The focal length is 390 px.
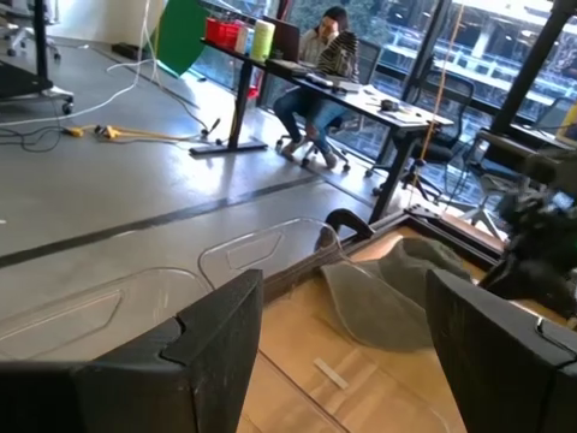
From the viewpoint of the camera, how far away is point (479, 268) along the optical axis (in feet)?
2.173

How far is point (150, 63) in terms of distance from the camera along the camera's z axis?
484.4 cm

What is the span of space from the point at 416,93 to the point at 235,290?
3758 mm

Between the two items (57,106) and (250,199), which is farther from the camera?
(57,106)

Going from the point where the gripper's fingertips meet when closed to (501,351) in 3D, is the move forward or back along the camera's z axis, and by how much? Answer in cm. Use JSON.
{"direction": "back", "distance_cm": 4.0}

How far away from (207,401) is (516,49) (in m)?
3.838

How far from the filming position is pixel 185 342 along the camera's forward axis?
0.066m

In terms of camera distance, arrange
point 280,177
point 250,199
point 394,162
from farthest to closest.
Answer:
1. point 280,177
2. point 250,199
3. point 394,162

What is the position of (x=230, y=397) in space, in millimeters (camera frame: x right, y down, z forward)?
(-12, 36, 78)

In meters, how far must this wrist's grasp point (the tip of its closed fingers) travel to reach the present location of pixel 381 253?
0.532

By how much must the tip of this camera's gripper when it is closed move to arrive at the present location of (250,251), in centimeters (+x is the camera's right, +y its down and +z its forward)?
(-5.4, 1.6, 29.2)

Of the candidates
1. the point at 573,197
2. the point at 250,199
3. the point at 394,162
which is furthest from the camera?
the point at 250,199

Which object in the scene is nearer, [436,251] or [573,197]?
[573,197]

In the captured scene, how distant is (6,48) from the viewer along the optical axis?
3685 millimetres

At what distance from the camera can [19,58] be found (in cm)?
359.7

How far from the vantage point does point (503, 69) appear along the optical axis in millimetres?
3174

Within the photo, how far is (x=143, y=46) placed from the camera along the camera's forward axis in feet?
15.744

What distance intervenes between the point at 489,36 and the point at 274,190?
2241 mm

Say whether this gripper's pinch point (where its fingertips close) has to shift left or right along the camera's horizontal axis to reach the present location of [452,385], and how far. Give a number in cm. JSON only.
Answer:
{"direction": "right", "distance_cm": 2.2}

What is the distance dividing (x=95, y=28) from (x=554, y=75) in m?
4.775

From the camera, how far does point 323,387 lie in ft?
1.216

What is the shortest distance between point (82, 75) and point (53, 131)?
149.9cm

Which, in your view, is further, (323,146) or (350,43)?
(323,146)

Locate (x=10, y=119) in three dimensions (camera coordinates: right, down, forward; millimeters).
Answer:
(-1890, -658, 2739)

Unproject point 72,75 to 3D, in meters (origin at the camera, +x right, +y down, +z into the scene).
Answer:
(-2.103, -1.381, 3.909)

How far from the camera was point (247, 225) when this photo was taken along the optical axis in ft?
7.791

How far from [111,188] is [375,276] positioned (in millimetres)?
2198
